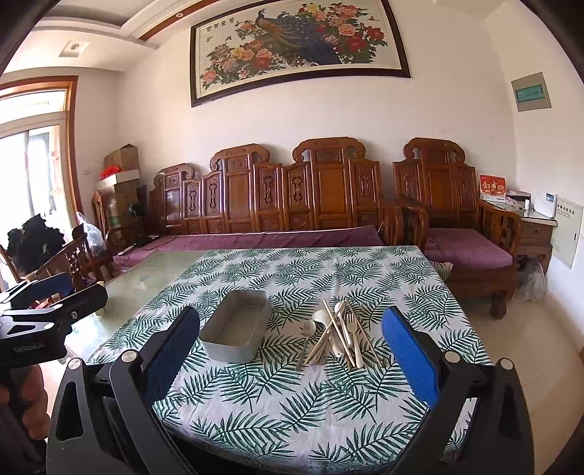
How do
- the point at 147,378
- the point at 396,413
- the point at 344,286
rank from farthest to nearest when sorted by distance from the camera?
the point at 344,286 → the point at 396,413 → the point at 147,378

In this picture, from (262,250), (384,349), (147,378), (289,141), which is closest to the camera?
(147,378)

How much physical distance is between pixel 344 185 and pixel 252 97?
3.313 feet

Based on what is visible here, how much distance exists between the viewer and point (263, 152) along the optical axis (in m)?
1.59

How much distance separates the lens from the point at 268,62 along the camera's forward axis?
4.339 ft

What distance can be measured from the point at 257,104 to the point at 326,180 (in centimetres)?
82.5

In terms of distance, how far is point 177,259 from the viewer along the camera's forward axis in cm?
100.6

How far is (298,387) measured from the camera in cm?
35.0

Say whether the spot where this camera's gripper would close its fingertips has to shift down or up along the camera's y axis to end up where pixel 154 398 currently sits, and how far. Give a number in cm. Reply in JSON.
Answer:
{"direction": "down", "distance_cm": 2.2}

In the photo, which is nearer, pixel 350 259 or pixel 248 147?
pixel 350 259

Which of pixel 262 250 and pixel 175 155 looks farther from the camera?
pixel 175 155

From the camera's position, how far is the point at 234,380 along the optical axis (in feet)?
1.22

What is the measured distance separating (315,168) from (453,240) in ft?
3.42

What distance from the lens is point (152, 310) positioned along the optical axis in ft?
2.01

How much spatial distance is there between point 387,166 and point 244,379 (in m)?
1.57

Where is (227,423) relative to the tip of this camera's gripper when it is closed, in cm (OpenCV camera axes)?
(-10.7, 25.9, 15.0)

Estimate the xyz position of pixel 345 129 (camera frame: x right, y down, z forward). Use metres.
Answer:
(0.396, -0.840, 1.430)

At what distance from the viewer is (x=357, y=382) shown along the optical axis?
34.3 centimetres

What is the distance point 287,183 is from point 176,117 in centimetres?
128.7

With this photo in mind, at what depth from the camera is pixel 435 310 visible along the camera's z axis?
47.9 cm

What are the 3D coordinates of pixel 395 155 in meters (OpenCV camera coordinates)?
(0.756, -0.661, 1.403)

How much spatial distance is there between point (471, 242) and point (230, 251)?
4.439 ft

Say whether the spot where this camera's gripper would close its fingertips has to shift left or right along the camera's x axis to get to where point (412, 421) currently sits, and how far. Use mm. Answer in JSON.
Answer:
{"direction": "right", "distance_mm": 193}

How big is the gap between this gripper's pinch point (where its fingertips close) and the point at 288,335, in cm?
39.8

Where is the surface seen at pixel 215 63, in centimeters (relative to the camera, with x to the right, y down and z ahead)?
(-64.9, -157.8, 138.1)

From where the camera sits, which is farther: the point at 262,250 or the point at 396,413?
the point at 262,250

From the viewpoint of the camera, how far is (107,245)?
4.884ft
